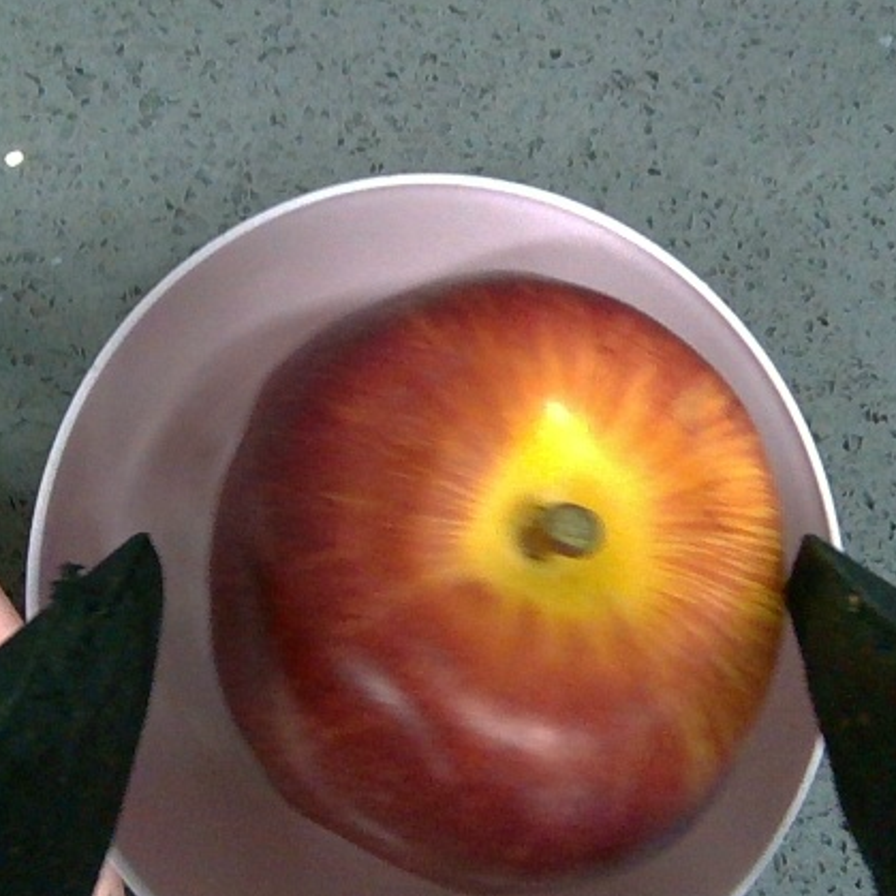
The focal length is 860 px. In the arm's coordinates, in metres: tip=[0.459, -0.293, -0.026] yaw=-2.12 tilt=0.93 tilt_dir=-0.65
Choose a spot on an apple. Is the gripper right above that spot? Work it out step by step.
Apple: pixel (507, 569)
Going straight down, the gripper lands at: (474, 565)
Gap right in the picture ≈ 0.002 m
Gap up in the picture ≈ -0.003 m
Picture right, in the arm's axes = (cos(yaw), sin(yaw)) = (cos(-2.12), sin(-2.12)) = (-0.522, -0.853)
Picture up, in the arm's axes = (-sin(yaw), cos(yaw)) = (0.853, -0.522)
Move = gap right × picture right + gap up × picture up = 0.002 × (-0.522, -0.853) + (-0.003) × (0.853, -0.522) = (-0.004, 0.000) m
Target = tip + move = (0.459, -0.293) + (-0.004, 0.000) = (0.455, -0.293) m
Distance to move = √((-0.004)² + 0.000²) = 0.004 m
Lined up (within 0.02 m)? 0.004 < 0.02, so yes
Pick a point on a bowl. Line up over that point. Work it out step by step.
Bowl: pixel (178, 441)
Going straight down, the gripper lands at: (474, 565)
Gap right in the picture ≈ -0.039 m
Gap up in the picture ≈ 0.023 m
Picture right, in the arm's axes = (cos(yaw), sin(yaw)) = (cos(-2.12), sin(-2.12)) = (-0.522, -0.853)
Picture up, in the arm's axes = (-sin(yaw), cos(yaw)) = (0.853, -0.522)
Move = gap right × picture right + gap up × picture up = -0.039 × (-0.522, -0.853) + 0.023 × (0.853, -0.522) = (0.040, 0.021) m
Target = tip + move = (0.459, -0.293) + (0.040, 0.021) = (0.499, -0.272) m
Distance to move = √(0.040² + 0.021²) = 0.045 m
Lined up before moving (within 0.02 m)? 0.045 ≥ 0.02, so no
